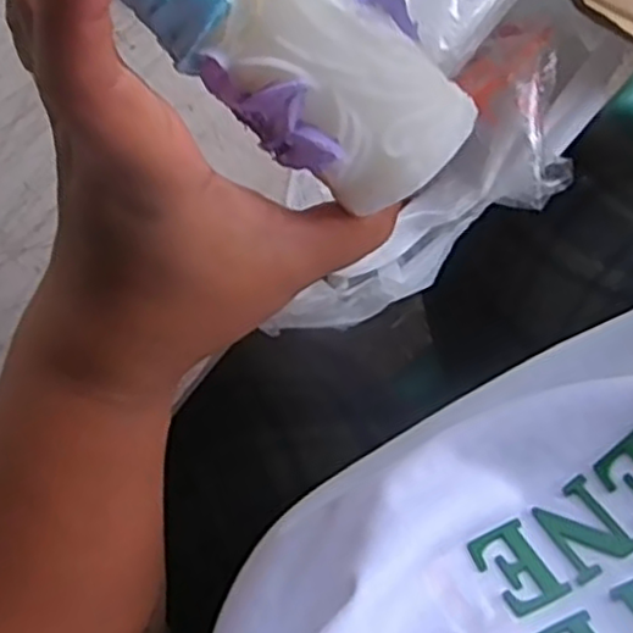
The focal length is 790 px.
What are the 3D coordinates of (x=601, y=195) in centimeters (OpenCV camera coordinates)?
(17.3, -7.6, 49.1)

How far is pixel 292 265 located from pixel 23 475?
10.2 centimetres

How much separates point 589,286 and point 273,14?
34.1 cm

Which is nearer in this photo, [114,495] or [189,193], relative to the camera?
[189,193]

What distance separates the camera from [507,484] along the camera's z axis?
0.239 meters

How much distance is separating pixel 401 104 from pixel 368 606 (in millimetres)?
128

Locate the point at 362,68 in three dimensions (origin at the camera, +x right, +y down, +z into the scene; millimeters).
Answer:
(12, -63, 195)

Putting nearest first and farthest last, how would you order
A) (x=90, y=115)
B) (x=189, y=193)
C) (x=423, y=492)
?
1. (x=90, y=115)
2. (x=189, y=193)
3. (x=423, y=492)

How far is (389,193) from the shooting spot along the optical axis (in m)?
0.210

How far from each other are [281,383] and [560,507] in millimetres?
290

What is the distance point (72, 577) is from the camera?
9.66 inches

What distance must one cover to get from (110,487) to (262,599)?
0.189 feet

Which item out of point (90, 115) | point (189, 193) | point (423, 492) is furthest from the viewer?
point (423, 492)

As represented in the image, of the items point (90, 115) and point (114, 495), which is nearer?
point (90, 115)

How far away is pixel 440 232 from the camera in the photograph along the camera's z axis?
1.506 feet

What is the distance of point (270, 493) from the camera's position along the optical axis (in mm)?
477

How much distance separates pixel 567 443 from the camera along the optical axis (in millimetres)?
237

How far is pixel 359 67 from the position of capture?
19.4 centimetres

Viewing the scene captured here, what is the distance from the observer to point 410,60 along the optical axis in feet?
0.668

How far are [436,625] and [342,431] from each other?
28.0 cm

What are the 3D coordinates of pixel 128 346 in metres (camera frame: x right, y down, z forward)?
(-0.053, 0.008, 0.222)

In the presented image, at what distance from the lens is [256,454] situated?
0.485m
